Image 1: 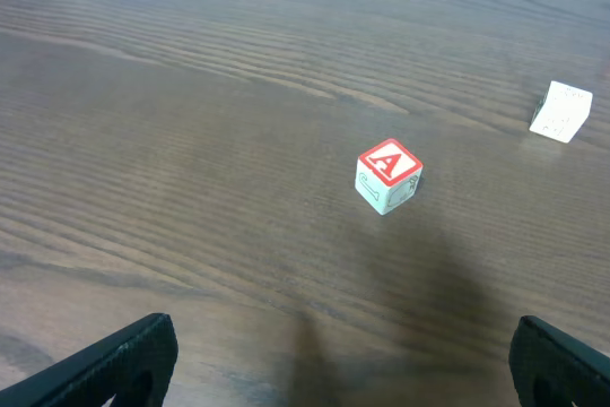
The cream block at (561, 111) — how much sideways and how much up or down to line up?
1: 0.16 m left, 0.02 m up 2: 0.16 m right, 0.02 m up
2

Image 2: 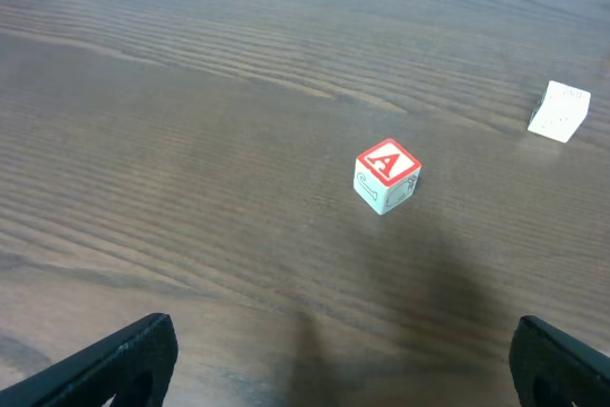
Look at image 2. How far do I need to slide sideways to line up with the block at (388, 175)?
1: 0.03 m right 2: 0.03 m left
1

